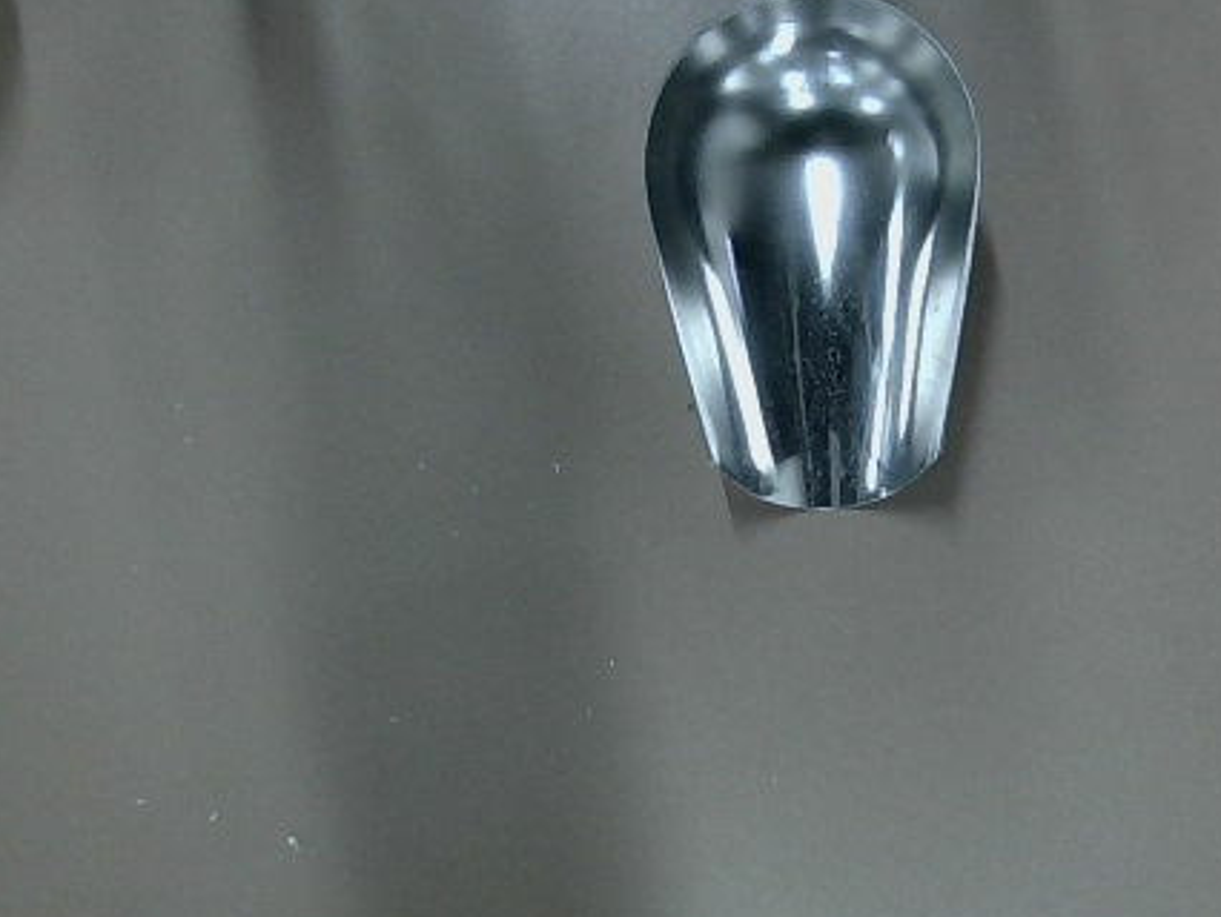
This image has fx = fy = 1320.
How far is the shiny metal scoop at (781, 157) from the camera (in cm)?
38.1
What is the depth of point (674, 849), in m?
0.404
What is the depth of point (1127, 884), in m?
0.393
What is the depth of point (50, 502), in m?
0.428
